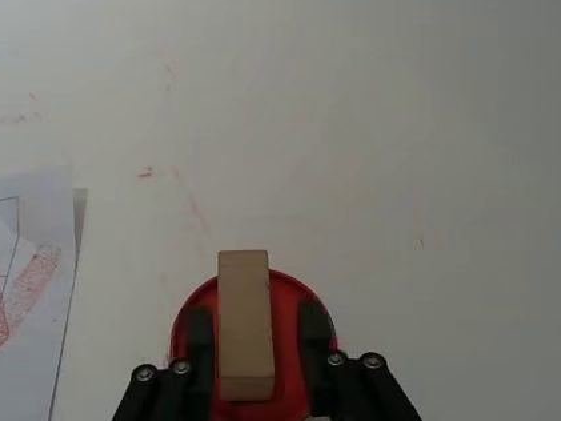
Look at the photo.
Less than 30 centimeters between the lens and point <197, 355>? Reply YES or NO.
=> YES
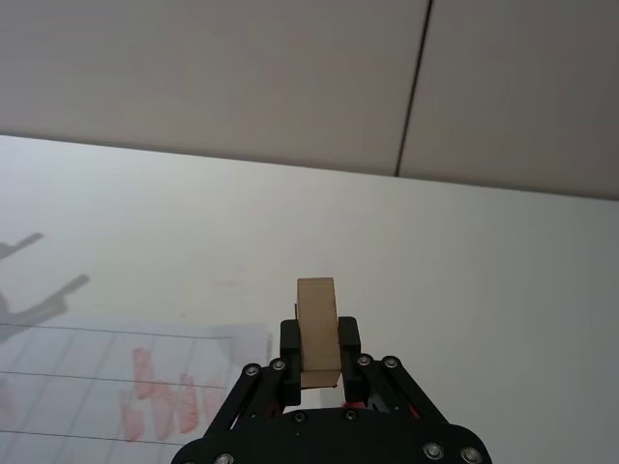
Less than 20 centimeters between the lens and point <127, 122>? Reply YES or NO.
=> NO
